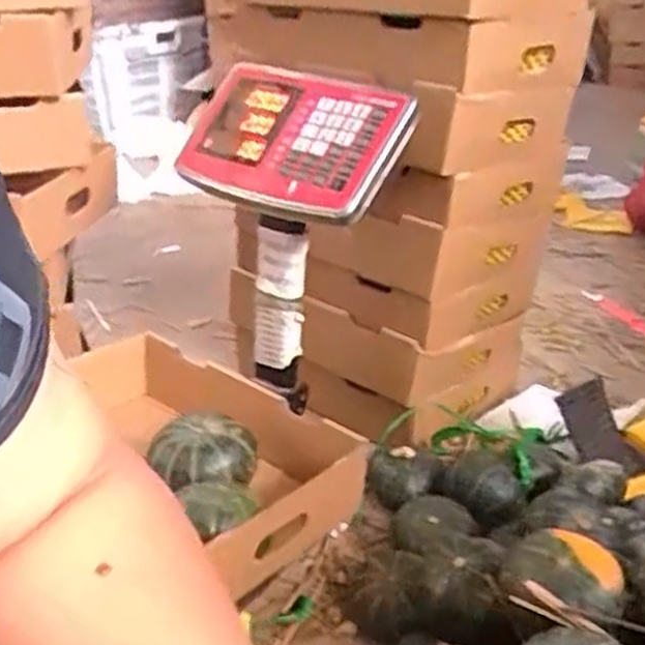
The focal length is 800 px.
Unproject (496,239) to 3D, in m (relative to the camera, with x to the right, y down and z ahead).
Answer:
(0.212, -0.100, 1.009)

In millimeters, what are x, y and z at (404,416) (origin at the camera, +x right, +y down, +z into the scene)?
(104, 120, 1024)

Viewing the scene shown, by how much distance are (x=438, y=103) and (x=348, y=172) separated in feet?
0.47

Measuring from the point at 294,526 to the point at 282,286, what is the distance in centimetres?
29.9

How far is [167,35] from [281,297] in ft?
6.17

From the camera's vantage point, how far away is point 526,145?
3.213 feet

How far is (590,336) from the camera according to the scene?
4.561 feet

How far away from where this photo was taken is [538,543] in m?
0.65

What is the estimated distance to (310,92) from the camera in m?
0.86

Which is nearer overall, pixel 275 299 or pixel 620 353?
pixel 275 299

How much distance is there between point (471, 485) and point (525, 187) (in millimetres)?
369

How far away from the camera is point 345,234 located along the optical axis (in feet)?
3.30

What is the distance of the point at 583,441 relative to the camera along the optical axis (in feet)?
3.23

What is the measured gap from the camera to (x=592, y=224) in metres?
1.94

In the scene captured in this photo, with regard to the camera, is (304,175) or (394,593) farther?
(304,175)

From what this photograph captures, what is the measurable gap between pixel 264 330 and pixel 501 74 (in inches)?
15.06

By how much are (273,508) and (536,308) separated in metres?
0.93

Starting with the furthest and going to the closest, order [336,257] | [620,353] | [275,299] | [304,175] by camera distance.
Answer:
[620,353] > [336,257] > [275,299] > [304,175]

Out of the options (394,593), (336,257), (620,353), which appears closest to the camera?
(394,593)

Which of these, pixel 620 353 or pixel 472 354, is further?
pixel 620 353

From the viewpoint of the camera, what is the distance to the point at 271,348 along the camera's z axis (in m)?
0.96

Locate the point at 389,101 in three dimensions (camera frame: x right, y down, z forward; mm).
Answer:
(65, -215, 809)

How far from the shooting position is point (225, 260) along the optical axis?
6.603 feet
